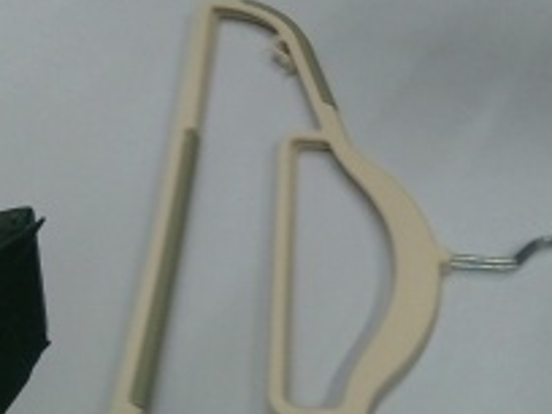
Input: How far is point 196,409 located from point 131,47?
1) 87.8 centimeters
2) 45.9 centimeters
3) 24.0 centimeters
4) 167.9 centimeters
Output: 3
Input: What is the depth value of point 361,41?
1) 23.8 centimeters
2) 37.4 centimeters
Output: 2
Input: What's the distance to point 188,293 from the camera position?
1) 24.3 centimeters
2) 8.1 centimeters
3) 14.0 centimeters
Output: 1
